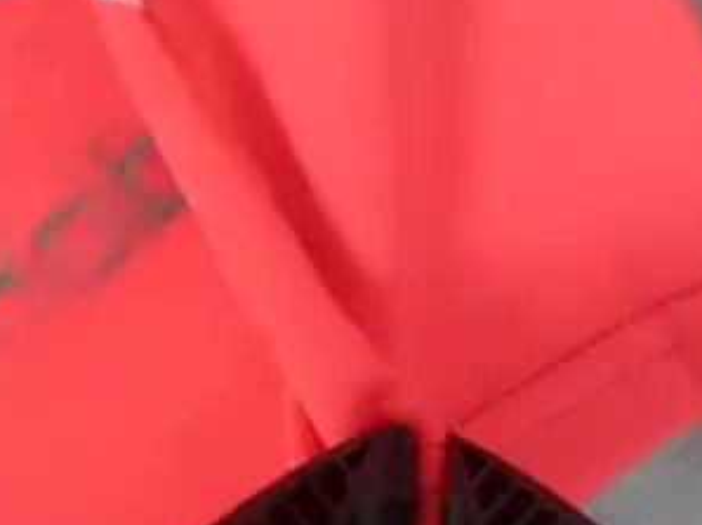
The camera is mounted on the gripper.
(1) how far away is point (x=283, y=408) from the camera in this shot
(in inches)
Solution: 6.7 in.
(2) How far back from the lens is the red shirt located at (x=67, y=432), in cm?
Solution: 17.4 cm.
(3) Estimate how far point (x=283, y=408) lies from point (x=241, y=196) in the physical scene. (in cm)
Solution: 3.6 cm.
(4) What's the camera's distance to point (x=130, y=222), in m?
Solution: 0.167 m.
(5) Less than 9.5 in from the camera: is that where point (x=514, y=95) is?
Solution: Yes.
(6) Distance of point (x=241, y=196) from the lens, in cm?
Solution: 15.8 cm.
